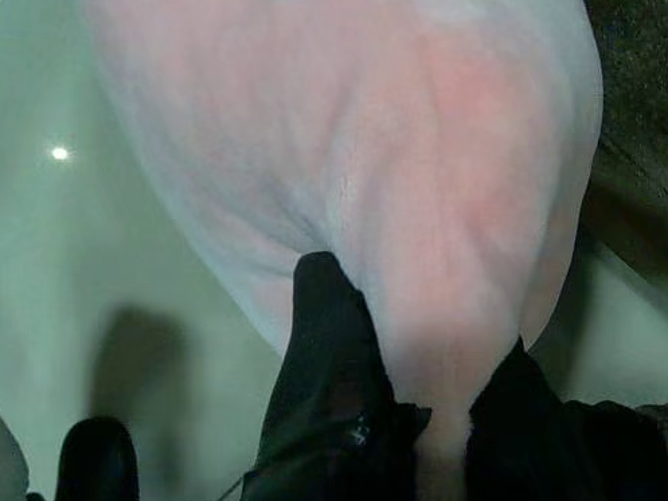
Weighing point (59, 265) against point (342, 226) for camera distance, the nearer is point (342, 226).
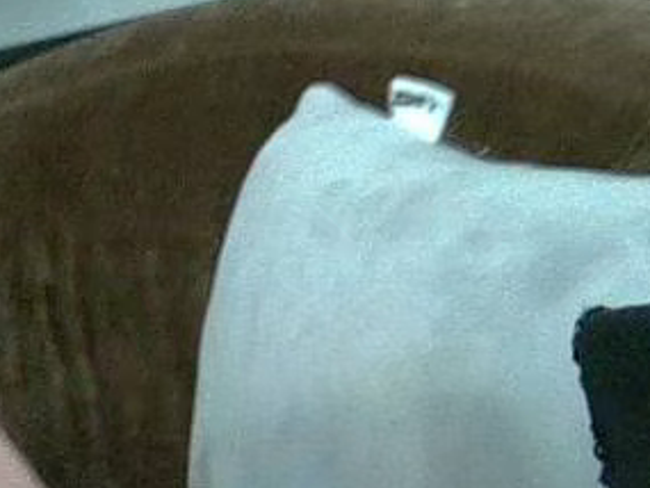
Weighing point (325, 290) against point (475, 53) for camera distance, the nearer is point (325, 290).
